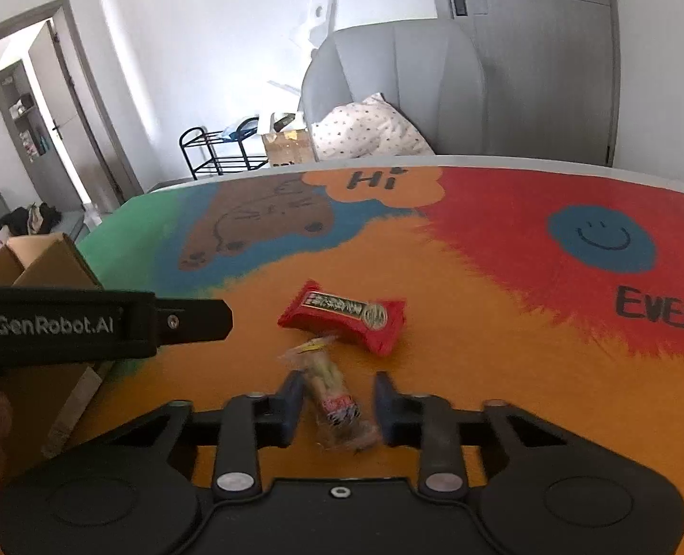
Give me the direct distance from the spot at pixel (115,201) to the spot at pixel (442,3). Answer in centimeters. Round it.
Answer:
291cm
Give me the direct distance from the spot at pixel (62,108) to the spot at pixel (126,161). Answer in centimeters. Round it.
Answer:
89cm
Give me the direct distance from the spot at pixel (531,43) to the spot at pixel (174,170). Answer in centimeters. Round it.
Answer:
263cm
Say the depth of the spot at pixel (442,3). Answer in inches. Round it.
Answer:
49in
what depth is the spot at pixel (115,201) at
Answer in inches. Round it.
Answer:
104in
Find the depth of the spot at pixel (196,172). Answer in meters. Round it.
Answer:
2.27m
